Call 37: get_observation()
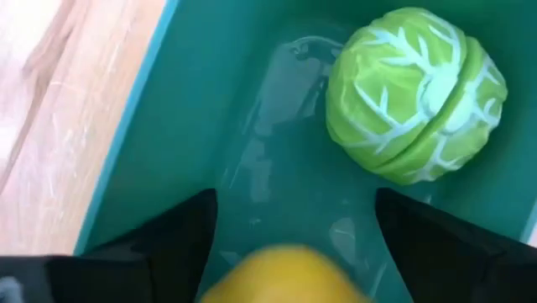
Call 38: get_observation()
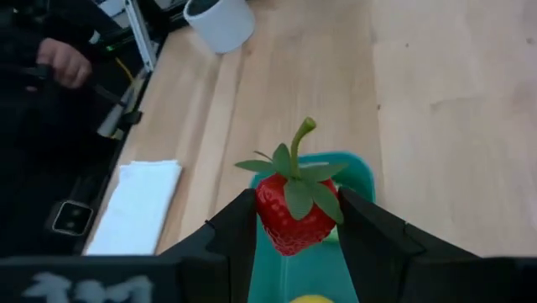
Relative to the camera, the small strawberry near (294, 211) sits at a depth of 88 mm.
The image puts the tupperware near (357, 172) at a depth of 214 mm.
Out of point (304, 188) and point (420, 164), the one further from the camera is point (420, 164).
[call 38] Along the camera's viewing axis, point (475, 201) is 209 mm out.
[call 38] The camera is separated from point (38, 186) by 703 mm.
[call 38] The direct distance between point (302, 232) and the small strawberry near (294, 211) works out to 10 mm.
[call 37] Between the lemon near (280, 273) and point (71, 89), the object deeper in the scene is point (71, 89).
